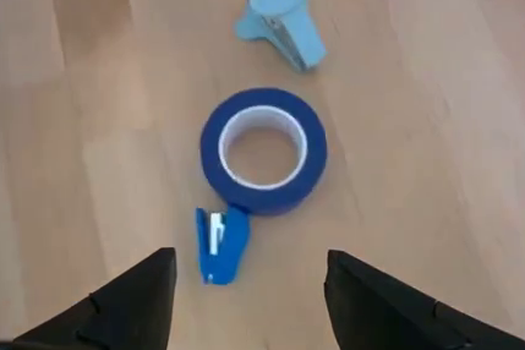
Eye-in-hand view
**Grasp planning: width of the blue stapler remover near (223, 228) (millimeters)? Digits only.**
24

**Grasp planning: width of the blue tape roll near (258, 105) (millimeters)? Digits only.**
60

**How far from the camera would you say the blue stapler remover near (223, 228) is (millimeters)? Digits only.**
201

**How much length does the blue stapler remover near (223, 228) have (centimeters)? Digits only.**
3.6

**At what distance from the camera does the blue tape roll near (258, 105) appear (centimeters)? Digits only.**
19.6

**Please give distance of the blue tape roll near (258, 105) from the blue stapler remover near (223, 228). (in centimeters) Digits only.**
6.3

